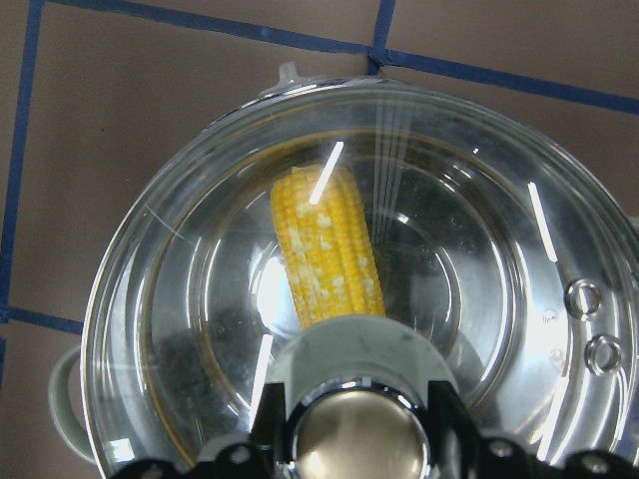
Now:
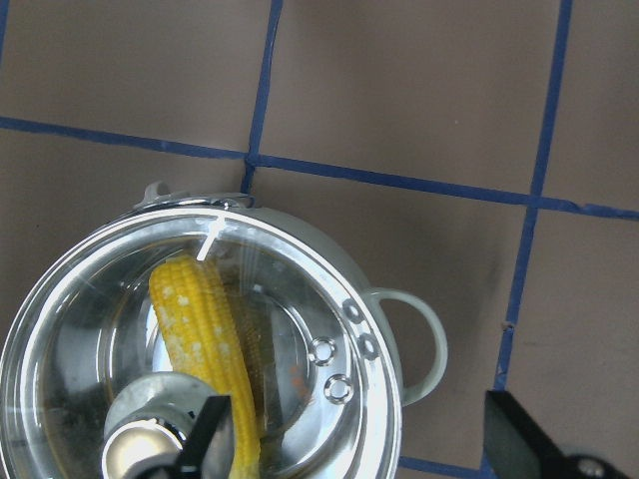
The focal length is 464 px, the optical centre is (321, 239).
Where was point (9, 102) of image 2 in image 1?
out of view
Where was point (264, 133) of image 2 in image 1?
[393, 21]
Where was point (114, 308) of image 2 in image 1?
[222, 230]
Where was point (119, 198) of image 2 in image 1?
[205, 99]
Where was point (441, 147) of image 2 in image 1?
[619, 49]
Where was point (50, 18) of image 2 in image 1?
out of view
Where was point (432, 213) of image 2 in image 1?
[600, 132]
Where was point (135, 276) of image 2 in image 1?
[256, 188]
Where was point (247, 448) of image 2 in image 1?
hidden
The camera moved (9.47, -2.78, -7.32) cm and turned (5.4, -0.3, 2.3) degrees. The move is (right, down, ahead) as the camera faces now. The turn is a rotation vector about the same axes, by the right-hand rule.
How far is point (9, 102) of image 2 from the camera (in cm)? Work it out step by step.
In image 1: out of view, so can't triangulate
Depth by eye ≈ 41.5 cm
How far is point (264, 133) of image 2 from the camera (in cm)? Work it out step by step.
In image 1: (393, 21)
Lens distortion: small
Corrected for the turn = (393, 21) rotated by (-5.4, 0.3, -2.3) degrees = (385, 70)
Shift in x = 385 - 264 = 121 px
Pixels from centre = 385 - 321 = 64 px
Depth = (focal length * move right - pixels from centre * move ahead) / shift = (464 * 9.47 - 64 * (-7.32)) / 121 = (4394.08 - (-468.48)) / 121 = 4862.56 / 121 = 40.2 cm
